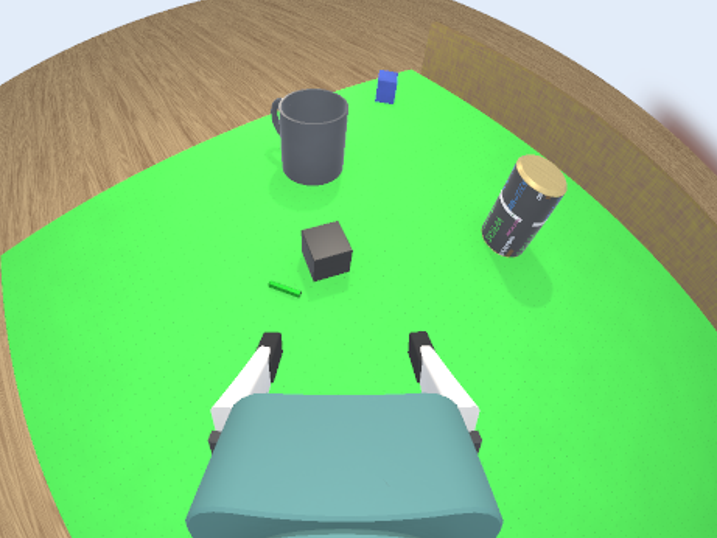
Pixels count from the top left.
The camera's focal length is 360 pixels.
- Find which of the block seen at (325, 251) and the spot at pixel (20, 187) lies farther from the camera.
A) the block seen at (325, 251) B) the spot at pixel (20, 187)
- B
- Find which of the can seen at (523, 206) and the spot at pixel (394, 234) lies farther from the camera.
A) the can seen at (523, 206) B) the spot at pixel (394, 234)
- B
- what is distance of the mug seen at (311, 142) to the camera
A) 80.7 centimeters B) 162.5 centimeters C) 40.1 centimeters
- C
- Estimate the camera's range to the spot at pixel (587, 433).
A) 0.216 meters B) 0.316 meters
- B
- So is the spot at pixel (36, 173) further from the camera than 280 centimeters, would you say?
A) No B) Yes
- A
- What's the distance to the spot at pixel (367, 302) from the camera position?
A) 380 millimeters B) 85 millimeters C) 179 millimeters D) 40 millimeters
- A
